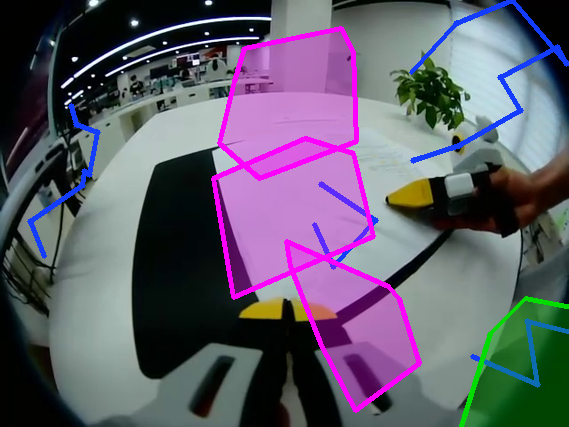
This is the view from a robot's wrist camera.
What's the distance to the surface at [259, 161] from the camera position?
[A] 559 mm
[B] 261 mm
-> [B]
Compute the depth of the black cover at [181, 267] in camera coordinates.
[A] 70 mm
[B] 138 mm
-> [B]
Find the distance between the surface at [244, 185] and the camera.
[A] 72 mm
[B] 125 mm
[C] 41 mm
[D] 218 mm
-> [D]
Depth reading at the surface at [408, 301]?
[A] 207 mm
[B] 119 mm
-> [B]
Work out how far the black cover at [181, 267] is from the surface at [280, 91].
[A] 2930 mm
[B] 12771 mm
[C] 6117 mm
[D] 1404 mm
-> [A]
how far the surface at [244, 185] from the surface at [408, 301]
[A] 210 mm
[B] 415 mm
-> [A]
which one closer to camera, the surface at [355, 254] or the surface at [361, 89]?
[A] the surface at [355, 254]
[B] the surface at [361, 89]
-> [A]
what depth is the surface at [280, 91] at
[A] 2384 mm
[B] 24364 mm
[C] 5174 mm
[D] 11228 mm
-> [A]
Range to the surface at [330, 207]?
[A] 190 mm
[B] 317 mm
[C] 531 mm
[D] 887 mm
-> [A]
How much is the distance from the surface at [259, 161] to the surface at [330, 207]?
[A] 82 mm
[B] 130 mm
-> [B]
